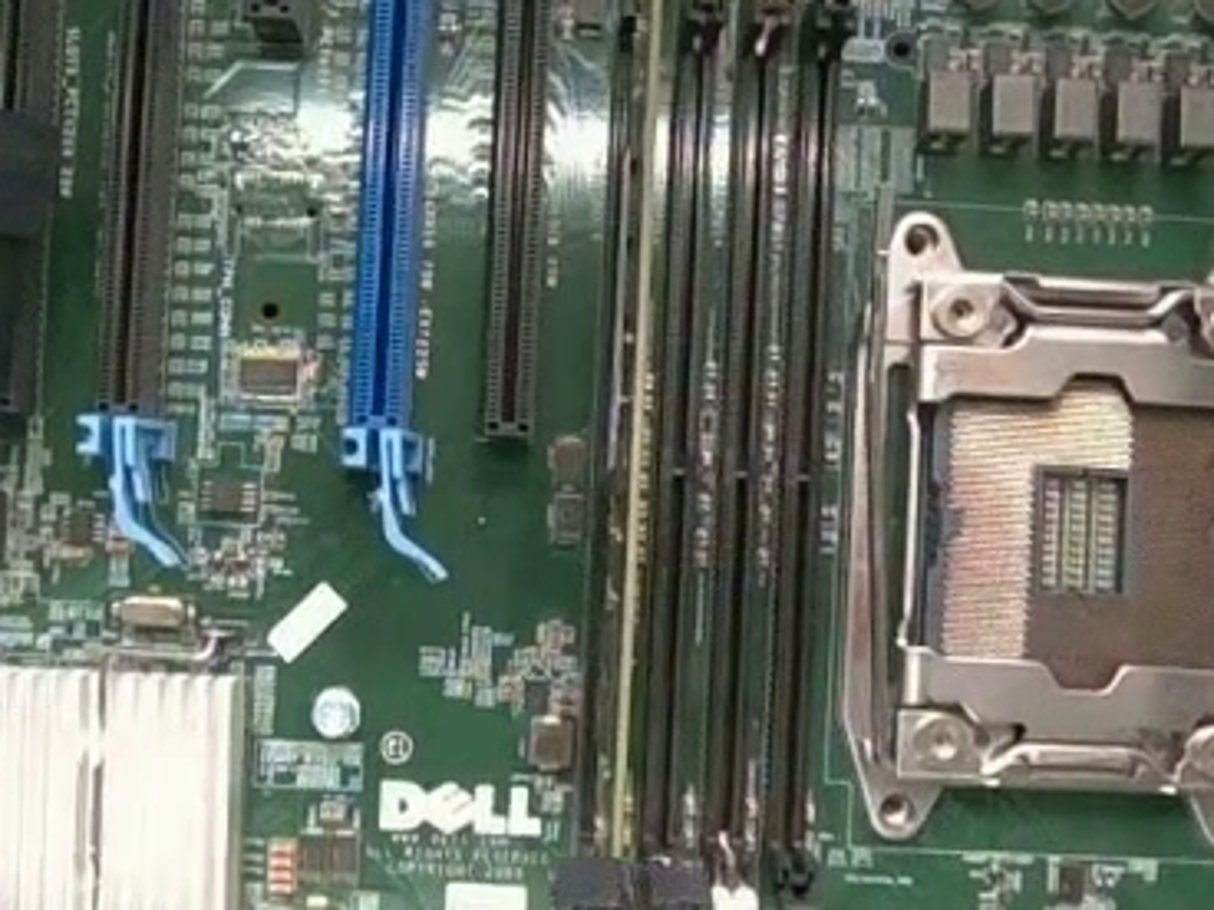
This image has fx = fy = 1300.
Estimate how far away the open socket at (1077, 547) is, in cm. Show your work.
Real span: about 8.3 cm
Opposite edges: (1073, 789), (1083, 282)
Span in pixels = sqrt((1083 - 1073)^2 + (789 - 282)^2) = 507 px
Distance = focal length * real span / span in pixels = 1300 * 8.3 / 507 = 21.3 cm
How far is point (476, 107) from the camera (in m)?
0.215
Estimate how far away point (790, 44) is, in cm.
21.3
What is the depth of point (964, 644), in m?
0.212
